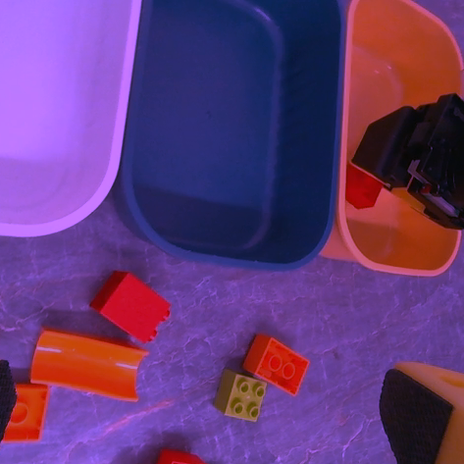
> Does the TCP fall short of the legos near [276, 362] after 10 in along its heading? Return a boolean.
false
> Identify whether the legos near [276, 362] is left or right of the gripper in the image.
right
